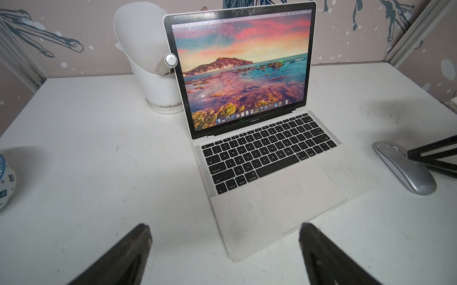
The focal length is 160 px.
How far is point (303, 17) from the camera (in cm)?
30.2
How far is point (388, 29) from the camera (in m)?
0.554
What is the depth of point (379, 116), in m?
0.416
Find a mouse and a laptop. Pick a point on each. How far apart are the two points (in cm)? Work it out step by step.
Mouse: at (411, 171), depth ≈ 31.6 cm
Laptop: at (243, 50), depth ≈ 29.4 cm
Gap in the image plane ≈ 39.7 cm
Depth gap = 31.6 - 29.4 = 2.2 cm
Straight-line distance = √(gap in the image plane² + depth gap²) = √(39.7² + 2.2²) = 39.8 cm
